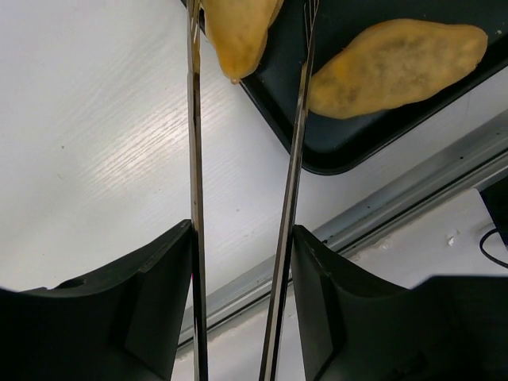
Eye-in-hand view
1. If a plan requires the oval flat bread at (397, 67) to be right of the gripper in the camera view, is that requirement met?
A. no
B. yes
B.
2. Swiping the oval flat bread at (397, 67) toward the gripper: left or right, from the camera's view?
A. left
B. right
A.
